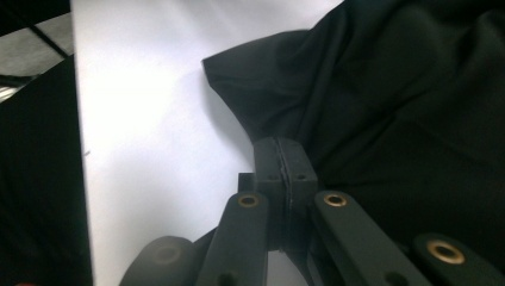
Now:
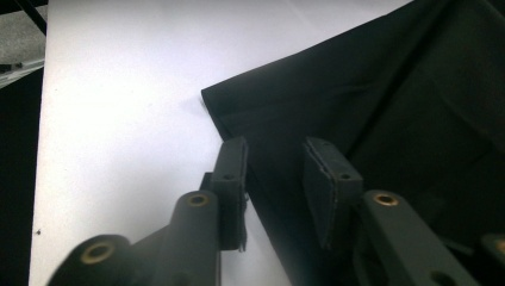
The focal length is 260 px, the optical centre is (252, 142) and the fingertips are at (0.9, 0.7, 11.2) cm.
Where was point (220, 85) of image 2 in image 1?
[220, 56]
